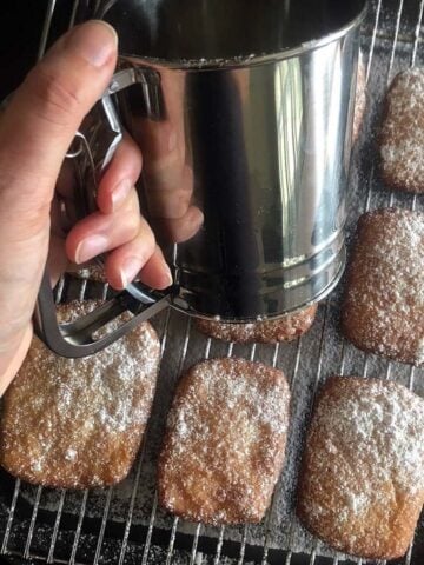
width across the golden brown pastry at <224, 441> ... 5.4 centimetres
